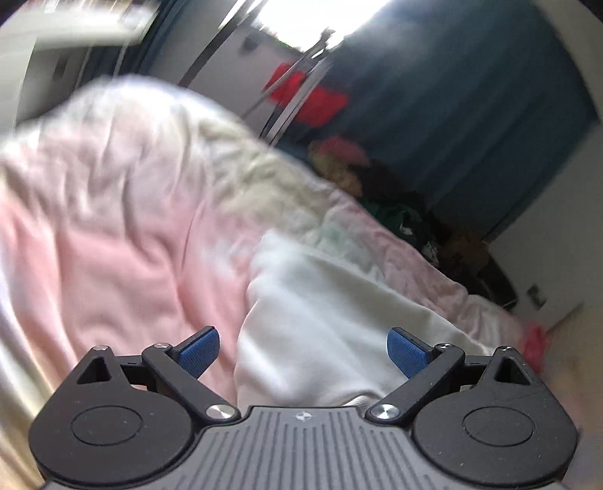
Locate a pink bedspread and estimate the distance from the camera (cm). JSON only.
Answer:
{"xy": [113, 245], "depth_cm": 22.1}

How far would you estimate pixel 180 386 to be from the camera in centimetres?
6.9

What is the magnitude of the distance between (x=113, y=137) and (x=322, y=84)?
110.1cm

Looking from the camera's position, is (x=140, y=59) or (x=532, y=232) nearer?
(x=140, y=59)

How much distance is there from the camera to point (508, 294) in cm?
147.1

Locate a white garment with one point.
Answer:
(320, 320)

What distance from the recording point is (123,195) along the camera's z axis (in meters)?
0.257

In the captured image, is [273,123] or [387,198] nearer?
[273,123]

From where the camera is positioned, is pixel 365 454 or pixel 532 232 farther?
pixel 532 232

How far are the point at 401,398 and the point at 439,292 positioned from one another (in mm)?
705

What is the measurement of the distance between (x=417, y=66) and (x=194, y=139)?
1498 mm

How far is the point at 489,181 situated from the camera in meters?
1.575

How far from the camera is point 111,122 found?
30.1cm

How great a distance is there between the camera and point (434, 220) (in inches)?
69.07

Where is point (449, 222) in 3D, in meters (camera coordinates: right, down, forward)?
(1.023, -0.276, 1.785)

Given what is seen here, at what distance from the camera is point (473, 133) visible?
55.74 inches

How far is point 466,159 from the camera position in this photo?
5.006 ft

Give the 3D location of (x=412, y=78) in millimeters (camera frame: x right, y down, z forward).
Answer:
(632, -1065, 1291)

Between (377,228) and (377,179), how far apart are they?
0.832 metres
